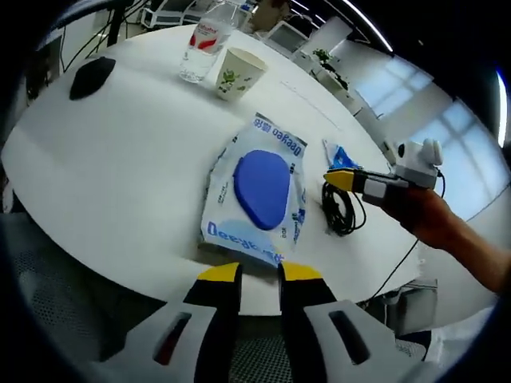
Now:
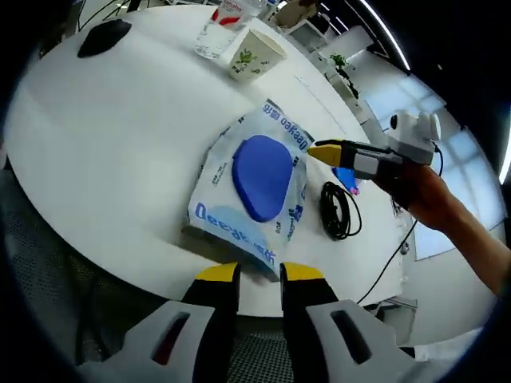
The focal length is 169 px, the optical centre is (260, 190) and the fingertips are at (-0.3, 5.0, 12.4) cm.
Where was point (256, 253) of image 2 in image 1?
[266, 258]
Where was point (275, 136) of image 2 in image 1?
[269, 148]
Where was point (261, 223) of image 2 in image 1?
[267, 230]
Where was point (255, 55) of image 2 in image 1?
[237, 73]
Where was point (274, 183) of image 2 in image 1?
[274, 192]
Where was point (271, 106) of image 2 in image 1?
[262, 119]
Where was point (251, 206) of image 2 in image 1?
[256, 217]
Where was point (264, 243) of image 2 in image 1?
[272, 249]
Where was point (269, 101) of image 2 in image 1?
[259, 115]
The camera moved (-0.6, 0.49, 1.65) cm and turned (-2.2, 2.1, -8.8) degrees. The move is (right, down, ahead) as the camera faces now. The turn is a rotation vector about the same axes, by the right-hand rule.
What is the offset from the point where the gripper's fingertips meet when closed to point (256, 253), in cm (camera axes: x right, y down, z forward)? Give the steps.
In image 1: (266, 258)
Lens distortion: small
Without the rotation = (266, 258) rotated by (2.2, -2.1, 8.8) degrees = (250, 250)
Shift in x = 250 - 256 = -6 px, too small to triangulate
Depth by eye ≈ 12.4 cm
Right of the camera ≈ -0.3 cm
Down from the camera ≈ 4.9 cm
From the fingertips = (right, down, depth) - fingertips = (-0.3, 4.9, 12.4) - (-0.3, 5.0, 12.4) = (0.0, -0.1, 0.0) cm
Is that point where the fingertips would close? yes
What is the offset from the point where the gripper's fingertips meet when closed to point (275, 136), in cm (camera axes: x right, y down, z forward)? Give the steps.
In image 1: (269, 148)
Lens distortion: small
Without the rotation = (269, 148) rotated by (2.2, -2.1, 8.8) degrees = (270, 143)
Shift in y = 143 - 136 = 7 px, too small to triangulate
Depth by eye ≈ 22.2 cm
Right of the camera = (x - centre x) * depth / focal length = (275 - 260) * 22.2 / 169 = 2.0 cm
Down from the camera = (y - centre y) * depth / focal length = (136 - 190) * 22.2 / 169 = -7.1 cm
From the fingertips = (right, down, depth) - fingertips = (2.0, -7.1, 22.2) - (-0.3, 5.0, 12.4) = (2.3, -12.1, 9.8) cm
Is that point where the fingertips would close? no
